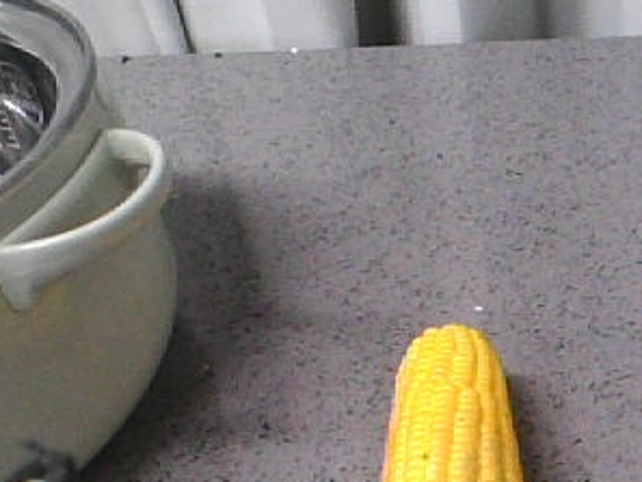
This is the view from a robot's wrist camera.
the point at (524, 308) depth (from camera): 454mm
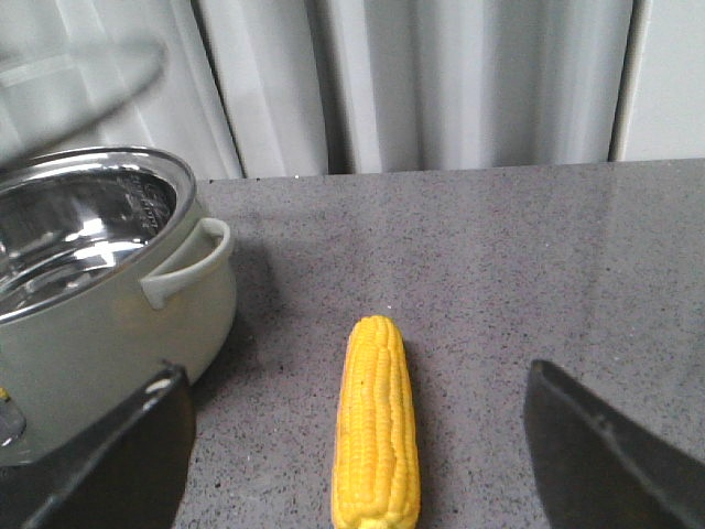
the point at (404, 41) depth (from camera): 597mm
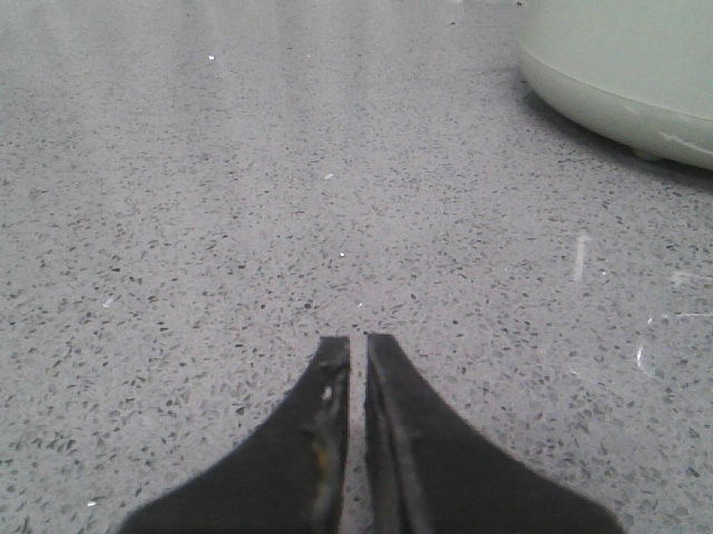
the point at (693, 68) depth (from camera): 238mm
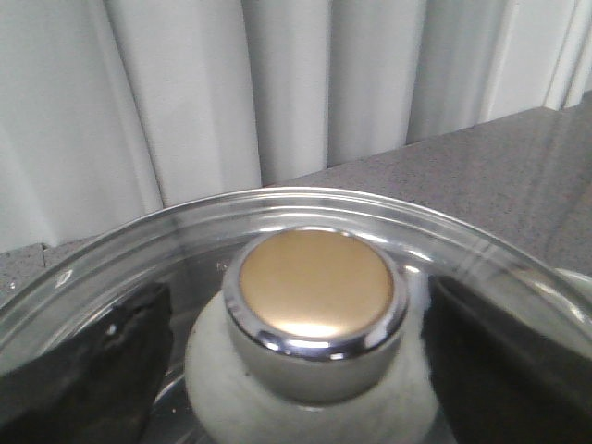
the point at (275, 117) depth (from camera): 468mm
